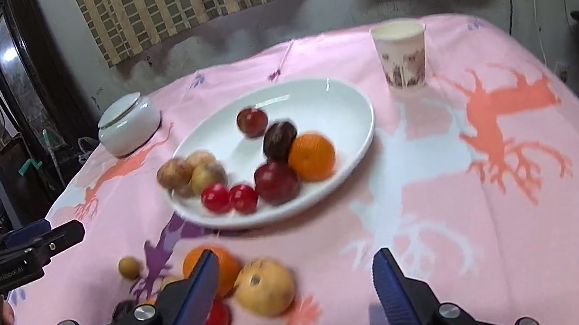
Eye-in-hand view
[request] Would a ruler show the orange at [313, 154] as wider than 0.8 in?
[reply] Yes.
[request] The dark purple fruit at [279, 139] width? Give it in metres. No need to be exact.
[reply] 0.03 m.
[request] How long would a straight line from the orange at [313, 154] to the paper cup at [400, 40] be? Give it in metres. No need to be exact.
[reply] 0.17 m.
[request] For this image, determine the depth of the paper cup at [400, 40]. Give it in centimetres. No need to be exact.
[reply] 29 cm.
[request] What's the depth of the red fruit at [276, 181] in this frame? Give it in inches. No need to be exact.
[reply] 10 in.
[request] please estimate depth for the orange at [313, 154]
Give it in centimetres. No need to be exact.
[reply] 26 cm.
